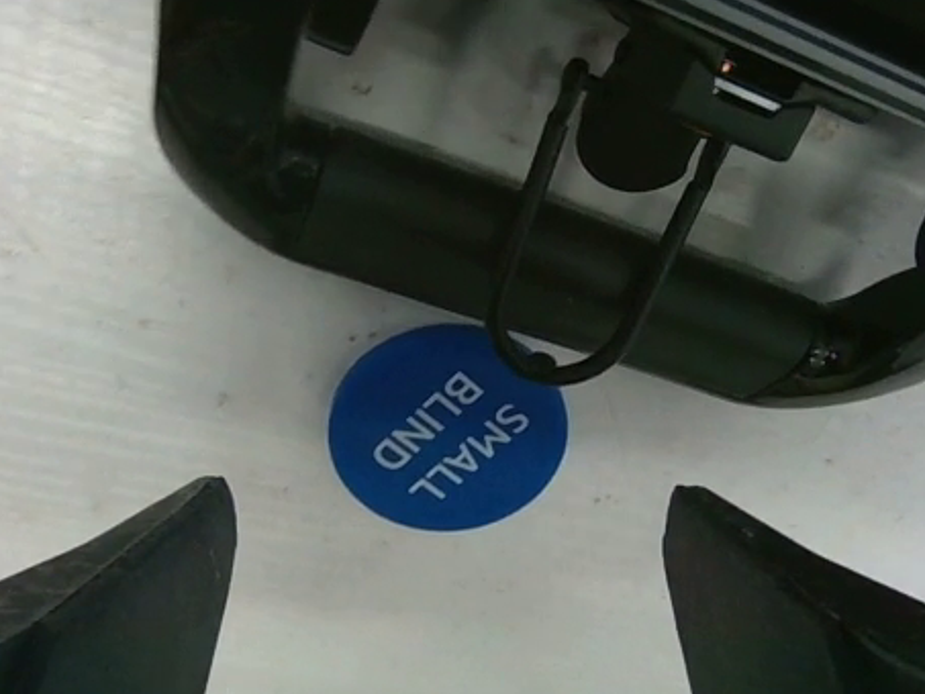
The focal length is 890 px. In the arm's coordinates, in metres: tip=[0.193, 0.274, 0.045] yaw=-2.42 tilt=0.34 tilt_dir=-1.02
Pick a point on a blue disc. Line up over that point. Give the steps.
Blue disc: pixel (444, 429)
Where the gripper would land: (439, 399)
Offset right in the picture ≈ 0.001 m
Offset up in the picture ≈ -0.008 m
Picture right, in the arm's axes = (cos(yaw), sin(yaw)) = (cos(-2.42), sin(-2.42)) = (-0.751, -0.661)
Picture up, in the arm's axes = (-sin(yaw), cos(yaw)) = (0.661, -0.751)
Move = offset right × picture right + offset up × picture up = 0.001 × (-0.751, -0.661) + (-0.008) × (0.661, -0.751) = (-0.006, 0.005) m
Goal = tip + move = (0.193, 0.274) + (-0.006, 0.005) = (0.187, 0.279) m
Distance to move = √((-0.006)² + 0.005²) = 0.008 m
Lined up before moving (within 0.02 m)? 0.008 < 0.02, so yes
